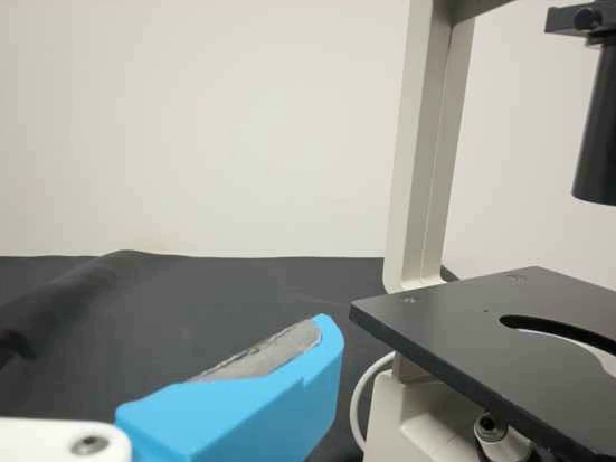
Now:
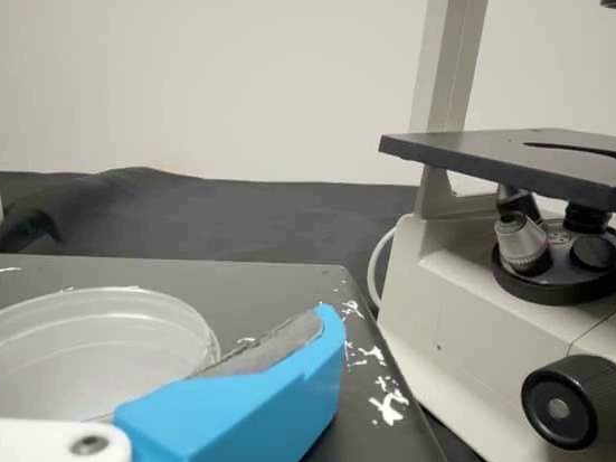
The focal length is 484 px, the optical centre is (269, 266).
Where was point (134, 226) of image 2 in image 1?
[109, 345]
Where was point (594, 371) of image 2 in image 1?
out of view
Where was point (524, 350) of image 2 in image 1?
out of view
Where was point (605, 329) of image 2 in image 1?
out of view
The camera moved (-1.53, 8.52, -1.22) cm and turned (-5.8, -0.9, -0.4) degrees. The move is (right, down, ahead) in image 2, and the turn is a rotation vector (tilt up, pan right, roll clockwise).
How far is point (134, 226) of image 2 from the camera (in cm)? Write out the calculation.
Match in image 1: (109, 345)
Lens distortion: small
Corrected for the turn = (109, 345) rotated by (5.8, 0.9, 0.4) degrees = (119, 294)
Parallax in y = 294 − 226 = 68 px
Pixels from centre = 294 − 266 = 28 px
Depth = (focal length × move down − pixels from centre × move ahead) ÷ parallax = (484 × 8.52 − 28 × (-1.22)) ÷ 68 = (4123.68 − (-34.16)) ÷ 68 = 4157.84 ÷ 68 = 61.1 cm
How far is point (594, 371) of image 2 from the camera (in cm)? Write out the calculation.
Match in image 1: out of view, so can't triangulate
Estimated depth ≈ 23.8 cm
